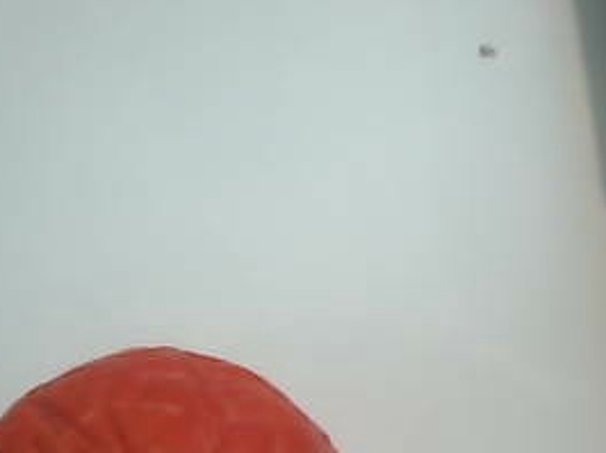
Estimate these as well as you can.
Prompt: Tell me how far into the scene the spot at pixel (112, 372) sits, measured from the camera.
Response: Roughly 18.7 cm from the viewpoint.

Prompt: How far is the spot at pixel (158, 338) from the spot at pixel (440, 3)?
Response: 13.2 cm

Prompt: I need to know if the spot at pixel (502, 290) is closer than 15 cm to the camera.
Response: nope

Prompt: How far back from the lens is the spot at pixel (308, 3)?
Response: Looks like 30.1 cm.

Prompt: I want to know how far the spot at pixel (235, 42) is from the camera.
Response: About 29.2 cm from the camera.

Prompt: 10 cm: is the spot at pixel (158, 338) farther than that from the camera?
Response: yep

